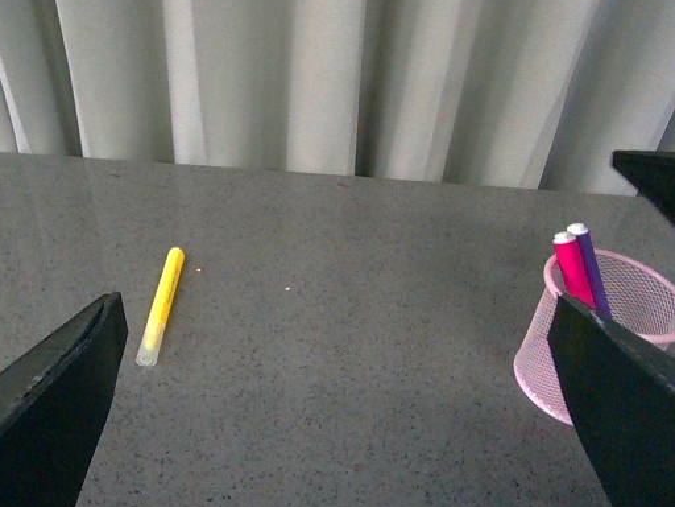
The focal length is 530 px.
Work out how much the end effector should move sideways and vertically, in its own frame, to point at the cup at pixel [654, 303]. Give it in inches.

9.7 right and 6.6 down

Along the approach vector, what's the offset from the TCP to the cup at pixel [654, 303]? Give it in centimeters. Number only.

19.9

